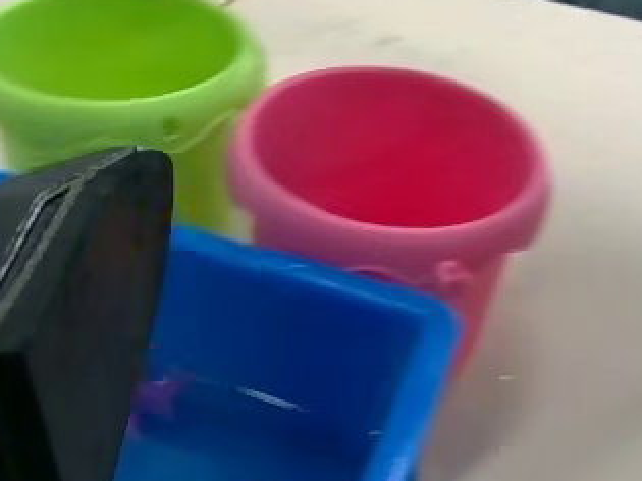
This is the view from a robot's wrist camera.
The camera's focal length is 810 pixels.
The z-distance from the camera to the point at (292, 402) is 0.28m.
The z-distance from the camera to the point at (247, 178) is 0.27m.
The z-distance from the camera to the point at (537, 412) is 0.31m.
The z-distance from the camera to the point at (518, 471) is 0.29m.
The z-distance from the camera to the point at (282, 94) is 0.31m.
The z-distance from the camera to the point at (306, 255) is 0.26m.
